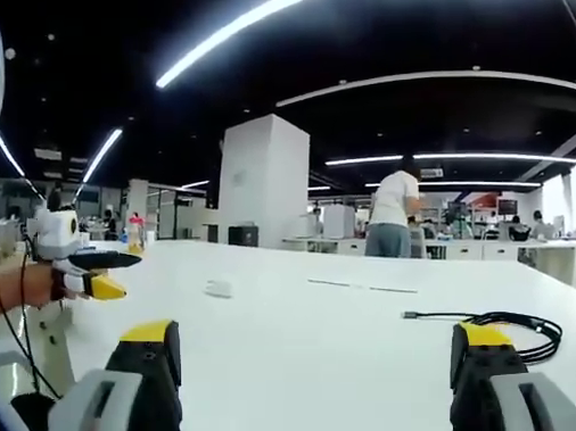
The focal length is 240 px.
[INFO] the spot at pixel (351, 83) vs the spot at pixel (433, 407) closest: the spot at pixel (433, 407)
[INFO] distance camera to the spot at pixel (274, 242): 3.43 m
[INFO] the spot at pixel (161, 213) compared to the spot at pixel (363, 21), nearer: the spot at pixel (363, 21)
